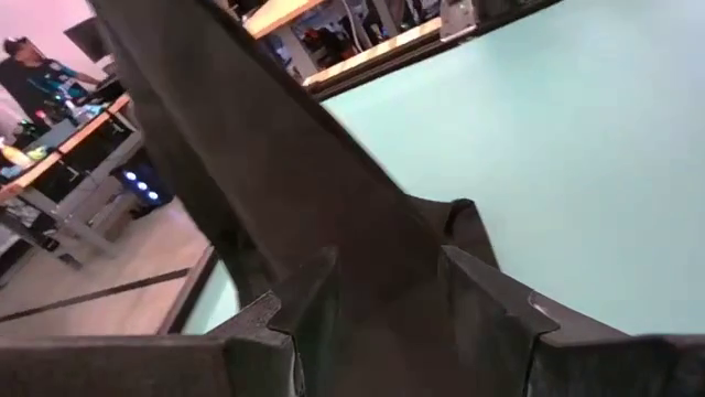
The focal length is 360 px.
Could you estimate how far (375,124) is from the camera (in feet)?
1.569

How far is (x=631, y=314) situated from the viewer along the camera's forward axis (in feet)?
0.655

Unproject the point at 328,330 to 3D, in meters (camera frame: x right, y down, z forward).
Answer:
(-0.007, 0.032, 0.090)

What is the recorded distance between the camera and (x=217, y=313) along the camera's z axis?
14.49 inches

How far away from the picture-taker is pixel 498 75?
418 millimetres

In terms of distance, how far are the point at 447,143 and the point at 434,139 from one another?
0.068ft

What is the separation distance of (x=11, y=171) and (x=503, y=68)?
4219mm

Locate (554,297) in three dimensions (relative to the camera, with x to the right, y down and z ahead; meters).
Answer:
(0.129, 0.061, 0.228)

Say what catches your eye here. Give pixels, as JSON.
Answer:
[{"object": "towel", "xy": [275, 188]}]

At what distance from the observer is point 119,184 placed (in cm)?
366.4

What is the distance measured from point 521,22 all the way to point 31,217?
14.746 feet

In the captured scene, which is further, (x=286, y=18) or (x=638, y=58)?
(x=286, y=18)

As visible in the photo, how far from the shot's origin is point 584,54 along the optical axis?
0.366 m

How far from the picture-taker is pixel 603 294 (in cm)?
21.4

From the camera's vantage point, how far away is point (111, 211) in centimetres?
362.7

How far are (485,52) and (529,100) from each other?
0.468ft

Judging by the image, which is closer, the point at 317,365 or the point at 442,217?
the point at 317,365

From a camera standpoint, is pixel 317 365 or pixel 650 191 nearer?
pixel 317 365
